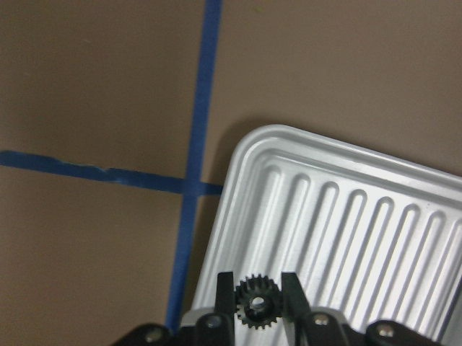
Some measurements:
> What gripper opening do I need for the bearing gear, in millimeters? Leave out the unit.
17
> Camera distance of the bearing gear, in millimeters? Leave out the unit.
137
